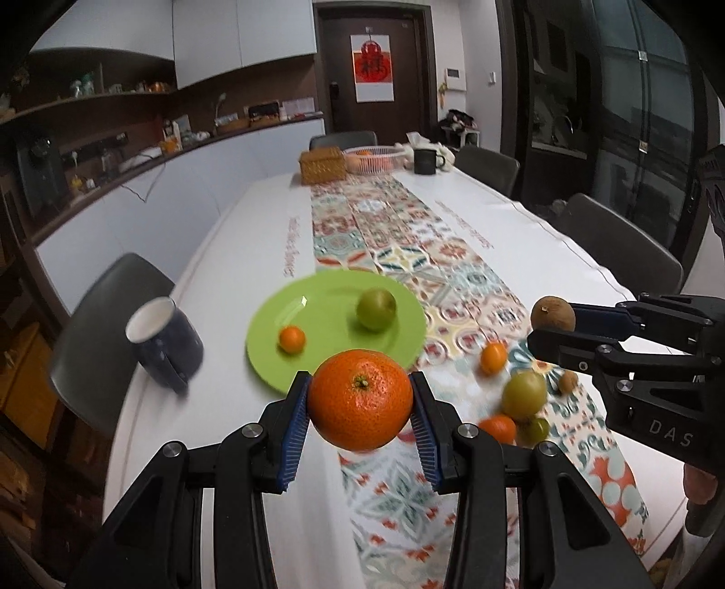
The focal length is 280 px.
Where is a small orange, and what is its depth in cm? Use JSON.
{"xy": [291, 339], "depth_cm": 30.6}
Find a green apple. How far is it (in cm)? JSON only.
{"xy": [375, 309], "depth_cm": 31.2}
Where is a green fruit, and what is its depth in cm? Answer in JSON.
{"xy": [524, 394], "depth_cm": 21.2}
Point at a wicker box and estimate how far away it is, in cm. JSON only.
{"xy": [323, 164], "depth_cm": 85.8}
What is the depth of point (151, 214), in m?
0.954
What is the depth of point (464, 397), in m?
0.262
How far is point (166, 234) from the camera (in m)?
1.090
